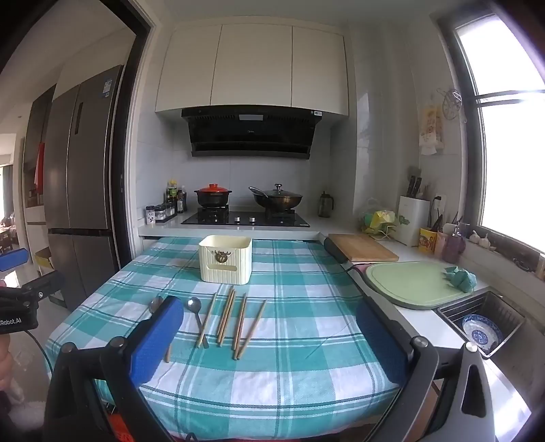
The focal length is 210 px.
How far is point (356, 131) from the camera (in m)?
1.06
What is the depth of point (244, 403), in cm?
26.1
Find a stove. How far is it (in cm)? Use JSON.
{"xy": [218, 215], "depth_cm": 134.4}
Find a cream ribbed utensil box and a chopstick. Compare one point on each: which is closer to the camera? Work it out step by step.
Cream ribbed utensil box: at (224, 257), depth ≈ 63.6 cm
Chopstick: at (254, 324), depth ≈ 47.7 cm
Comparison: 47.7 < 63.6
Closer: chopstick
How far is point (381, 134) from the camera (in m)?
1.04
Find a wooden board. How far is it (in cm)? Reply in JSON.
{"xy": [360, 247], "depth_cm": 81.8}
